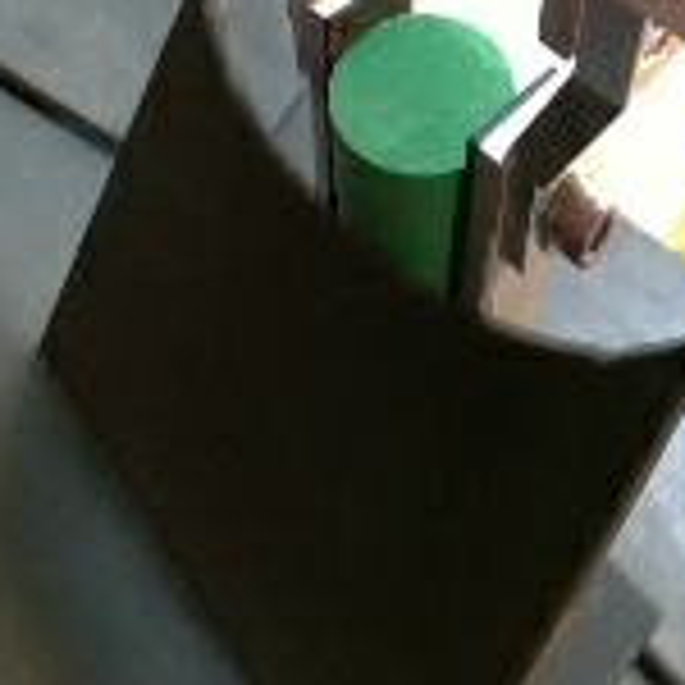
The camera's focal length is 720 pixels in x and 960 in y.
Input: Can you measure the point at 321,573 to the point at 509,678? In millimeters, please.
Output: 34 mm.
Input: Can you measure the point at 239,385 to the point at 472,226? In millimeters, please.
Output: 47 mm.
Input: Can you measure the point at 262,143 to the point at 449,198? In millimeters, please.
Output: 39 mm.
